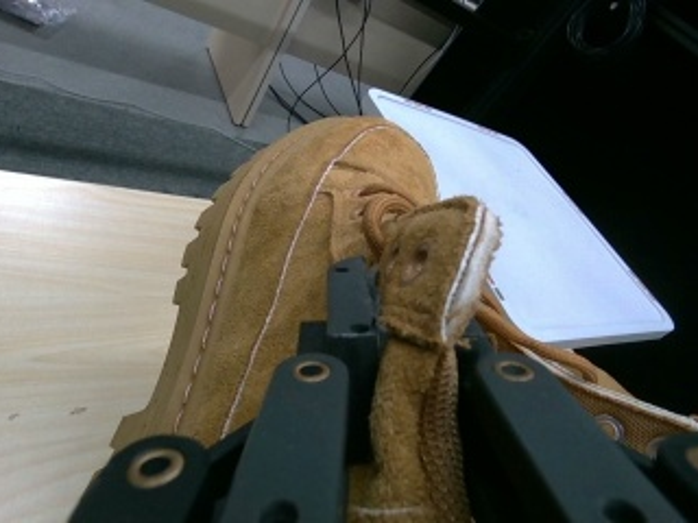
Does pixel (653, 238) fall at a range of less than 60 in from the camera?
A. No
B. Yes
B. Yes
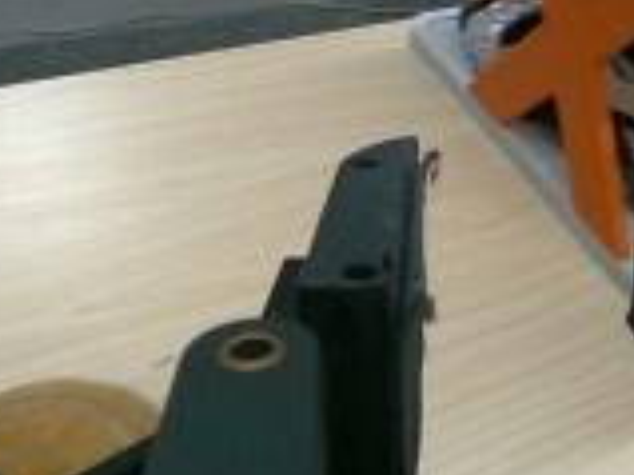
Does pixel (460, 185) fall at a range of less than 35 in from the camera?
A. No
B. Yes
B. Yes
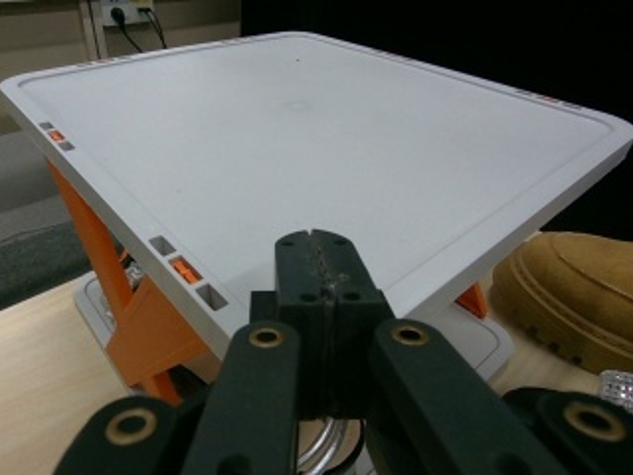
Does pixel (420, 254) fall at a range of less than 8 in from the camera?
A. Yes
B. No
A. Yes
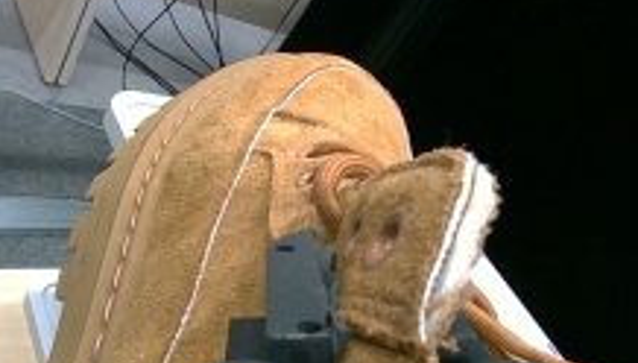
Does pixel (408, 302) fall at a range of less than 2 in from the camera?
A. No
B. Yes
A. No
